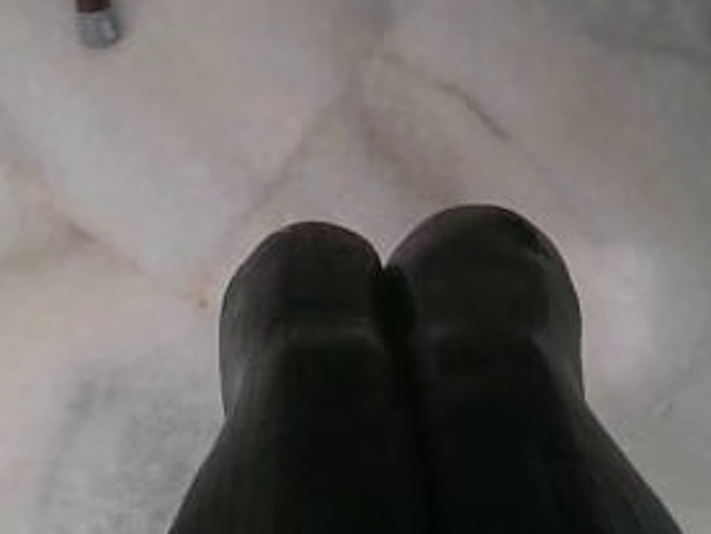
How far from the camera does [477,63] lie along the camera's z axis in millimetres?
613

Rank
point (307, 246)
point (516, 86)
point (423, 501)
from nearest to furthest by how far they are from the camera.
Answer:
point (423, 501) → point (307, 246) → point (516, 86)

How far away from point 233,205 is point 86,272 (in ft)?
0.32

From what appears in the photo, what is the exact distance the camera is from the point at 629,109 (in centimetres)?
61.4

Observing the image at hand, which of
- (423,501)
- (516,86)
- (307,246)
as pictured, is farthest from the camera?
(516,86)

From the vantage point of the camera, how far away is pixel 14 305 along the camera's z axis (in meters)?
0.63

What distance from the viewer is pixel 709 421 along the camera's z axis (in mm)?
612

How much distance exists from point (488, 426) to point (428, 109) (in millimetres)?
560

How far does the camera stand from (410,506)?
2.47 inches

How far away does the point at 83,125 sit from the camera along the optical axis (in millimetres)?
632

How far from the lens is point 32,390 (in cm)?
62.8

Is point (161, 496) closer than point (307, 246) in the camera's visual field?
No

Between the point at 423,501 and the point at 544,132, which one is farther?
the point at 544,132

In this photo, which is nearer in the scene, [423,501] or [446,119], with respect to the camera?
[423,501]

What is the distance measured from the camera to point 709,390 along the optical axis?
61.2cm

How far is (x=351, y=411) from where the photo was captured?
2.69 inches

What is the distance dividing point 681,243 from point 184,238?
290mm

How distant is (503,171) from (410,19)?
0.10 m

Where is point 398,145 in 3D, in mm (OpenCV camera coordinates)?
(25, -71, 615)

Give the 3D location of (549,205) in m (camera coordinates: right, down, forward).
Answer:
(0.112, -0.036, 0.612)

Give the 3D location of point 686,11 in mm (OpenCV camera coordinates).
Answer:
(193, -149, 616)

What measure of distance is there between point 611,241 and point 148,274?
273 mm

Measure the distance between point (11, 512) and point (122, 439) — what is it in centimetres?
8.1
